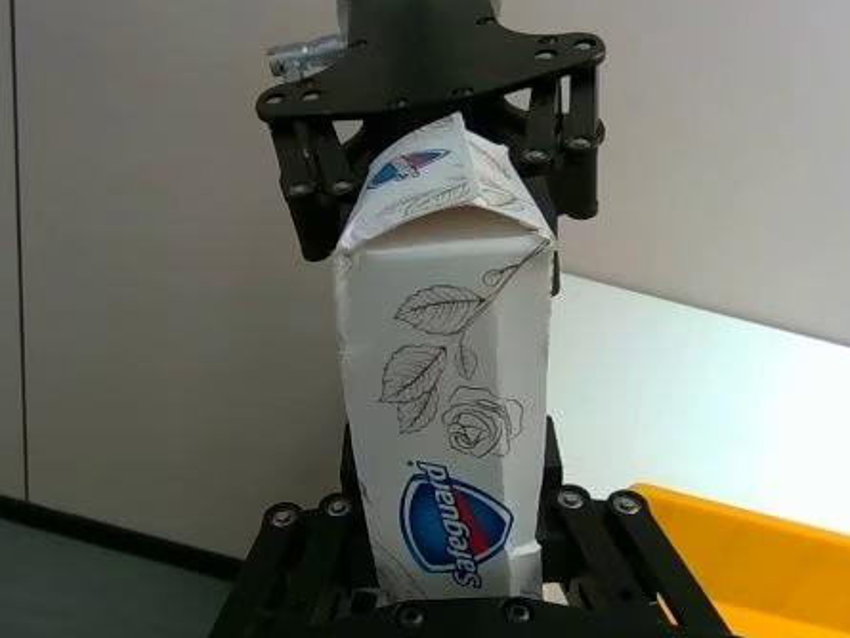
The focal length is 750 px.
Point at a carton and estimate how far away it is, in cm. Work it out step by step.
Location: (444, 253)
Edges: (340, 357), (547, 357)
Size in pixels = 547 - 340 = 207 px
Real size ≈ 3.4 cm
Depth = focal length * real size / size in pixels = 750 * 3.4 / 207 = 12.3 cm
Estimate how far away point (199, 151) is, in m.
0.847
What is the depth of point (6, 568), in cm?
115.8
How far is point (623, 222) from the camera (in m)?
0.850
